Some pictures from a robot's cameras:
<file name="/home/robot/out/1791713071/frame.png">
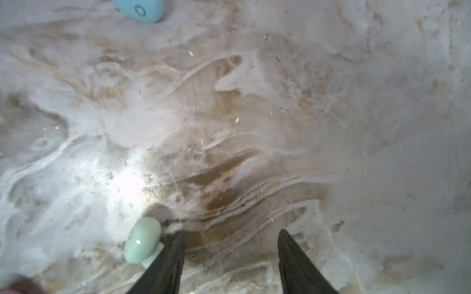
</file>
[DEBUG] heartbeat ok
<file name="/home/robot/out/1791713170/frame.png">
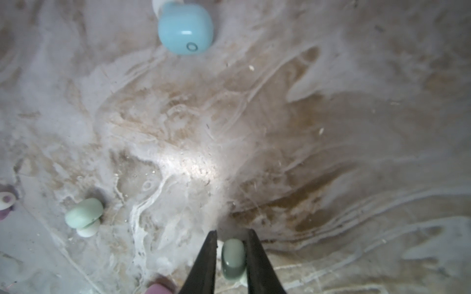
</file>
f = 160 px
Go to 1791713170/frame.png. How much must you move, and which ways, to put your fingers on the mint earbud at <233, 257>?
Left 0.0 cm / down 0.1 cm / back 0.9 cm.
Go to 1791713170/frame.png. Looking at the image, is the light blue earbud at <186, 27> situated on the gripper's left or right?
Left.
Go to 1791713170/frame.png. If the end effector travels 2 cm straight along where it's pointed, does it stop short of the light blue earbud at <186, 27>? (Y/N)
N.
